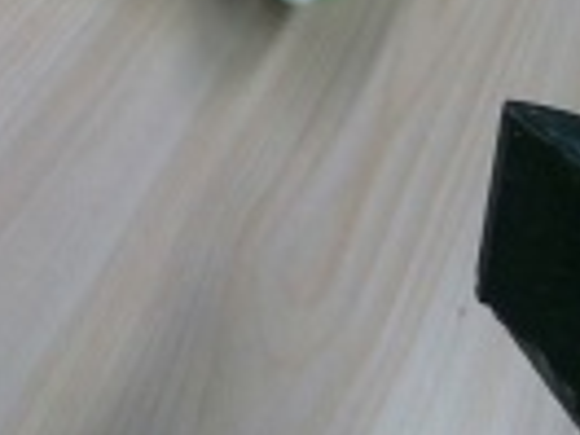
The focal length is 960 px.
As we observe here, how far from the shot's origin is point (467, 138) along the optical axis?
0.739 ft

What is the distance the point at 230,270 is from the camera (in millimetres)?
187

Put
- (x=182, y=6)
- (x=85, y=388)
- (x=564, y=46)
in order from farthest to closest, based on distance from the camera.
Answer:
1. (x=564, y=46)
2. (x=182, y=6)
3. (x=85, y=388)

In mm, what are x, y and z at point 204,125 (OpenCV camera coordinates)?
(-19, -20, 204)

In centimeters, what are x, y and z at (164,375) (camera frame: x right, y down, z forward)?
(-2.2, 2.8, 17.0)

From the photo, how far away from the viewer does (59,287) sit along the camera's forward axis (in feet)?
0.567

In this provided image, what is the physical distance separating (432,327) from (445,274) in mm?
13

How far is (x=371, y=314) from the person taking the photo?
0.626ft

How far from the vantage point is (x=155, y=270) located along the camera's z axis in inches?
7.14

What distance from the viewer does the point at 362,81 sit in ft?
0.740

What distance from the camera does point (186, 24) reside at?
0.219 m

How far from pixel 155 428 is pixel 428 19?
13.0 cm

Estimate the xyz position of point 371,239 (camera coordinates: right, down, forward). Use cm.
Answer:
(1.5, 0.4, 20.1)

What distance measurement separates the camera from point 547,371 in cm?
9.9

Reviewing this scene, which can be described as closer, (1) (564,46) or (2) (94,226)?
(2) (94,226)

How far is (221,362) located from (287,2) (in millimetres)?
98

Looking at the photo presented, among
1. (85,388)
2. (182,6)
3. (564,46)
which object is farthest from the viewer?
(564,46)

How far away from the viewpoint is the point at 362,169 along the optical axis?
0.691ft

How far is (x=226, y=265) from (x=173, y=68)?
0.166ft

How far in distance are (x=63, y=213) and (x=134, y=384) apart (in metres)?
0.037

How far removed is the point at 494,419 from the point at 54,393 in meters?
0.079

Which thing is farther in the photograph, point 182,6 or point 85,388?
point 182,6
